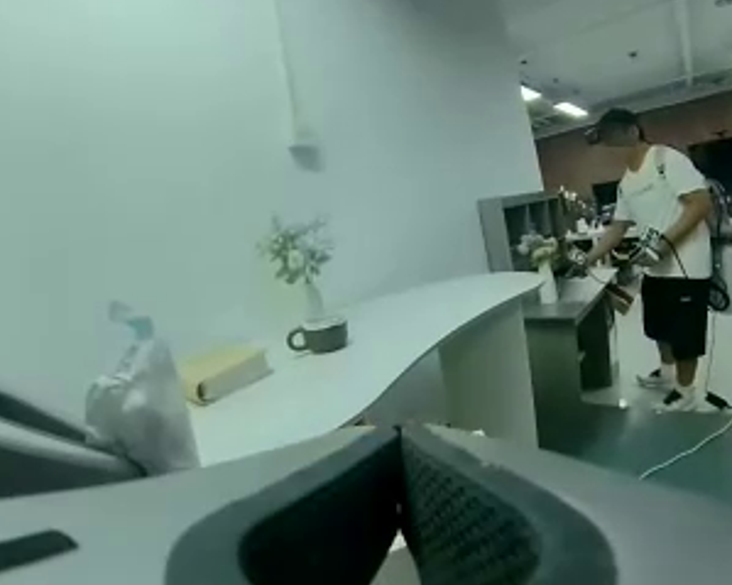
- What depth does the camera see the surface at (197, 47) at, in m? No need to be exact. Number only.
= 0.89
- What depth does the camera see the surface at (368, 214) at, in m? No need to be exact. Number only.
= 1.31
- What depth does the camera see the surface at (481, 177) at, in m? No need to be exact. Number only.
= 1.81
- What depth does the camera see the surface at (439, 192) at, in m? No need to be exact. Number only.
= 1.57
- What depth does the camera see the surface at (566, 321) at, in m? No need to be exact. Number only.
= 1.57
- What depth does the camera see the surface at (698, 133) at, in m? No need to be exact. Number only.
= 3.63
